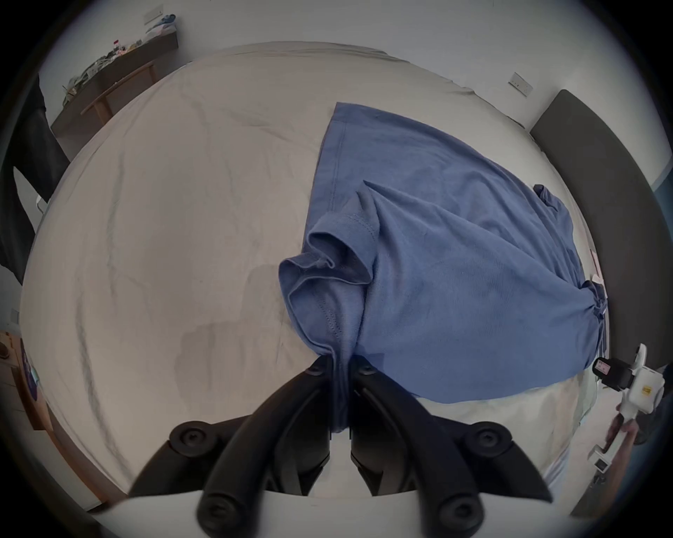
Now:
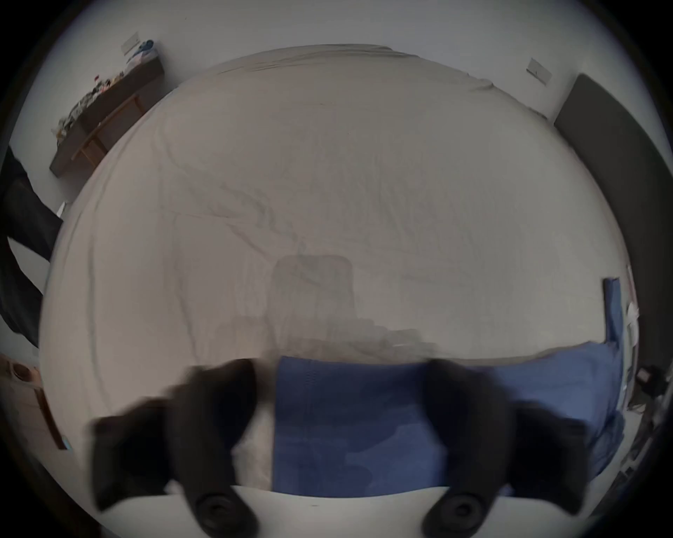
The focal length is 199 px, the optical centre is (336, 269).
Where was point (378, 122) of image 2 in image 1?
[360, 98]
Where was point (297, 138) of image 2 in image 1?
[305, 100]
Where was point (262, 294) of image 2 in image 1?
[280, 157]
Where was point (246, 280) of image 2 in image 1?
[270, 152]
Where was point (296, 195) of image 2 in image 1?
[304, 123]
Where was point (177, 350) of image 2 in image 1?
[208, 187]
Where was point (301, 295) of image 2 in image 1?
[305, 158]
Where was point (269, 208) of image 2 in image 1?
[287, 126]
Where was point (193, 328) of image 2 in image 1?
[227, 174]
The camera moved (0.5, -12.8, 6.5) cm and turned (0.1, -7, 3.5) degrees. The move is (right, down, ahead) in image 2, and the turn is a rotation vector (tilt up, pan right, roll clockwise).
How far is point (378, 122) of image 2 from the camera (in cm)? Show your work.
In image 1: (360, 98)
Lens distortion: too large to triangulate
Estimated depth ≈ 19.7 cm
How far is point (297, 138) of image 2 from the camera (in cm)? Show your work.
In image 1: (305, 100)
Lens distortion: too large to triangulate
Estimated depth ≈ 18.1 cm
